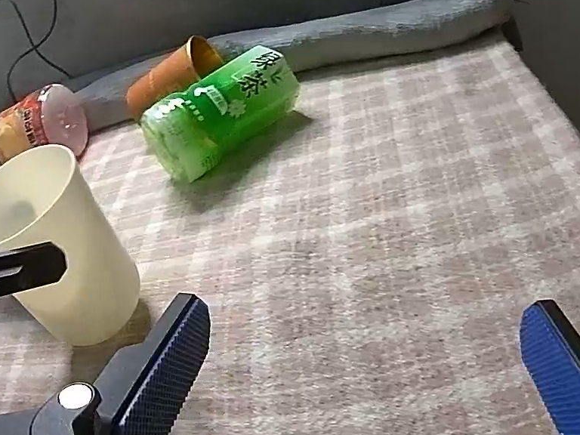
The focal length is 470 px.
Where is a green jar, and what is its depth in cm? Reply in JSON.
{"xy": [200, 123], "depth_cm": 31.8}
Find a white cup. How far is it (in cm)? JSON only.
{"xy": [37, 198], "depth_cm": 21.9}
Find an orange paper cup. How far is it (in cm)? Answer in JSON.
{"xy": [192, 62], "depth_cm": 36.9}
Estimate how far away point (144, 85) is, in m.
0.387
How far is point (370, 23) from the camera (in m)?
0.402
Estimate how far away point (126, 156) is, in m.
0.409
